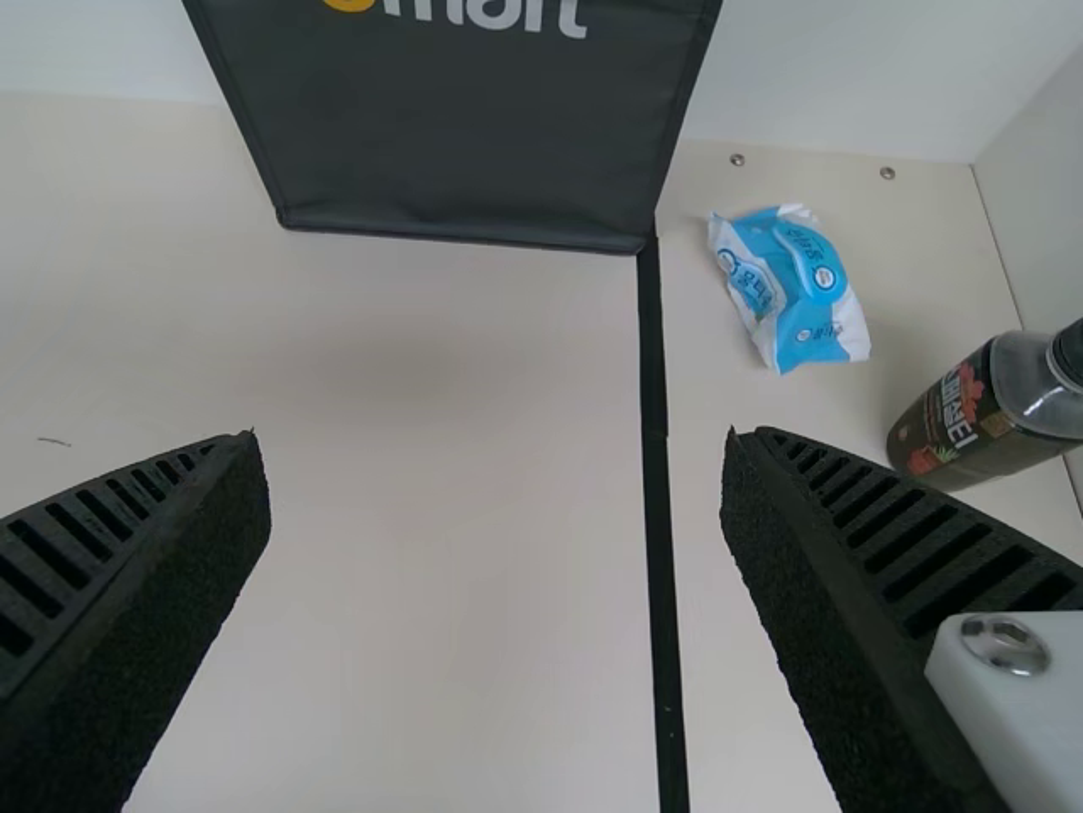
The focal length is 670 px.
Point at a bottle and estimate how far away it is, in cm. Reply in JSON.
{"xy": [973, 422], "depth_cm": 39.0}
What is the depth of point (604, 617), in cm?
41.7
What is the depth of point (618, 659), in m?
0.41
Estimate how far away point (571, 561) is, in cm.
42.9
